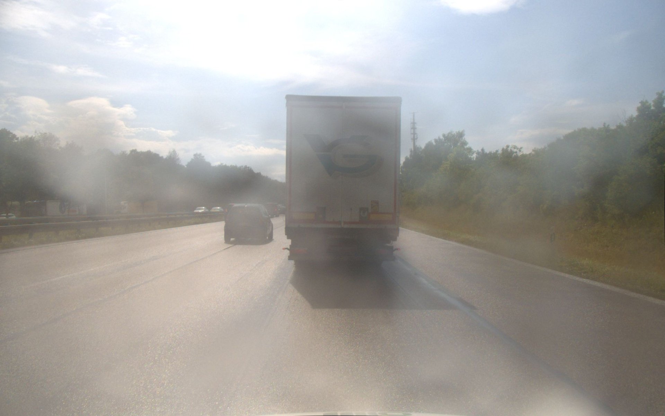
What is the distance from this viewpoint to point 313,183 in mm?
12328

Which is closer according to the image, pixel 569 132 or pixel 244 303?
pixel 244 303

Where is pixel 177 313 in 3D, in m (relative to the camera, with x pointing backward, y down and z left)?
(-8.03, 1.48, 2.30)

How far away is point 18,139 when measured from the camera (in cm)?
7690

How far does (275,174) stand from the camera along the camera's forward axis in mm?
12112

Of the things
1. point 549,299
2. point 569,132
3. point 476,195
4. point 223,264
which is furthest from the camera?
point 476,195

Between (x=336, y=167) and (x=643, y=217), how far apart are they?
17.7 m

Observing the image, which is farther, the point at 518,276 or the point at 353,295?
the point at 518,276

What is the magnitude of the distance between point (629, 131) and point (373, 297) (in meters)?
24.9

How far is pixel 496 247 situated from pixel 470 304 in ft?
42.3

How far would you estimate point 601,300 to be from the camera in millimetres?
9407

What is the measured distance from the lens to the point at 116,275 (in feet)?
39.6

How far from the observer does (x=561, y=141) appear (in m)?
35.3

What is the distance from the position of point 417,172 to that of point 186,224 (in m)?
32.0

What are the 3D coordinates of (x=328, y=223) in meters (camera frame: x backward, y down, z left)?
(-12.21, 0.39, 0.20)

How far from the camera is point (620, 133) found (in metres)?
29.2

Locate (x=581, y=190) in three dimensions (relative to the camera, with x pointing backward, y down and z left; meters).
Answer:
(-29.73, -0.74, -12.95)

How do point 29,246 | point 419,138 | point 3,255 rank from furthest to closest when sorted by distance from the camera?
point 29,246 → point 3,255 → point 419,138

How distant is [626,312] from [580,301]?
0.93 m

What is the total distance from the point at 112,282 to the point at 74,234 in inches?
590

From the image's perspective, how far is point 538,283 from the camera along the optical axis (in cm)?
1165

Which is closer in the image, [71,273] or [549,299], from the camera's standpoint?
[549,299]

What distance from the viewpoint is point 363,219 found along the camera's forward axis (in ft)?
40.7
